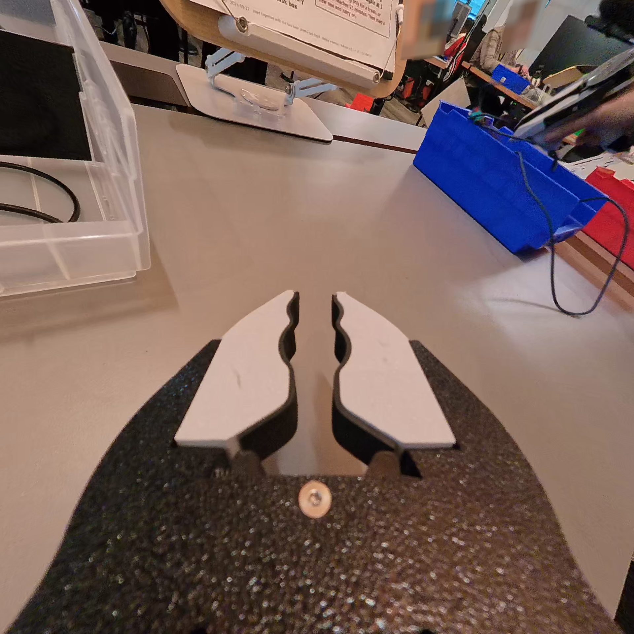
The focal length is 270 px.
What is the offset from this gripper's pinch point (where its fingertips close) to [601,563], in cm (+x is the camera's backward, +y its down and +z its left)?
(-3.4, 17.5, -18.9)

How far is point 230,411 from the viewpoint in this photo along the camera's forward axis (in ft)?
0.23

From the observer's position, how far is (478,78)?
8.866 ft

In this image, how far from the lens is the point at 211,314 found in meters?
0.19

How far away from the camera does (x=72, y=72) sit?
0.18 m

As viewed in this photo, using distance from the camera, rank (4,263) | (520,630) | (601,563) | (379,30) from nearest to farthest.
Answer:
(520,630) < (4,263) < (601,563) < (379,30)

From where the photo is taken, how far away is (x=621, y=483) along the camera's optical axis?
226mm

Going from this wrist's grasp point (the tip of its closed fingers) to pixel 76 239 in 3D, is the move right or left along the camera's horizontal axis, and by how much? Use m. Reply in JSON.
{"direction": "left", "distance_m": 0.114}

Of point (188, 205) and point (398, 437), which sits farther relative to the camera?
point (188, 205)

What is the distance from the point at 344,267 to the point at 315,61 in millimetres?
254

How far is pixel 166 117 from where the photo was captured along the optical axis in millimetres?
317

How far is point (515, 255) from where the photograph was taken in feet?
1.45

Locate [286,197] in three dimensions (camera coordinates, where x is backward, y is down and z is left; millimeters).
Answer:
(-306, -137, 35)

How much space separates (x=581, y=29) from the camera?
13.705ft

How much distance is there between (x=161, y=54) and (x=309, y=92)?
1657 mm

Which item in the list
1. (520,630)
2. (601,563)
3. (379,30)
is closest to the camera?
(520,630)

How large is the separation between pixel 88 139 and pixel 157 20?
71.78 inches

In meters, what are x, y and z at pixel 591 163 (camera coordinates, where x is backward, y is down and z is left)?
(-0.998, -0.577, -1.030)

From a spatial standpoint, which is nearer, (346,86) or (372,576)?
(372,576)

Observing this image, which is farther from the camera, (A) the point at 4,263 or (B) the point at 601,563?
(B) the point at 601,563

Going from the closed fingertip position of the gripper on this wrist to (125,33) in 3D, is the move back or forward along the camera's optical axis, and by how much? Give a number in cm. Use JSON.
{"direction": "forward", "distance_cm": 90.0}

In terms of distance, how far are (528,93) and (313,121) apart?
357.6 centimetres

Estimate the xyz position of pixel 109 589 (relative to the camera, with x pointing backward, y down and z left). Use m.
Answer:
(-0.039, 0.040, 0.030)

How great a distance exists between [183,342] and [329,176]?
1.037ft

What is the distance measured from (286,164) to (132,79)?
0.722ft

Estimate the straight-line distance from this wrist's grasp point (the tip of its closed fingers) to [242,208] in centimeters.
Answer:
17.6

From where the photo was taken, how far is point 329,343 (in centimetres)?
20.7
